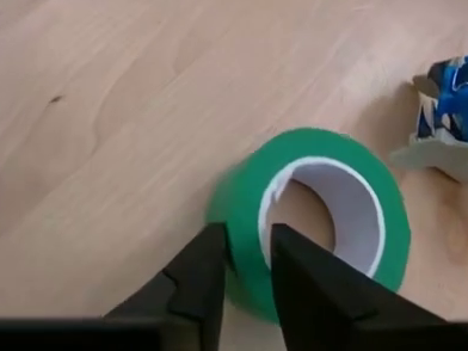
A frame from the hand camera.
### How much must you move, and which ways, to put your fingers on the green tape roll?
right by 16 millimeters, up by 24 millimeters, forward by 4 millimeters

